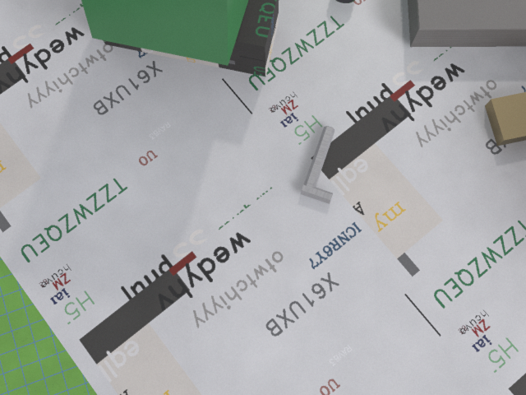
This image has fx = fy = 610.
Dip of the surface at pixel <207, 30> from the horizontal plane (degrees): 75°
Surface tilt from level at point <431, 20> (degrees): 0°
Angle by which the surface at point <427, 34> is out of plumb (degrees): 0°
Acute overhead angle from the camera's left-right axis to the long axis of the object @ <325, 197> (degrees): 70°
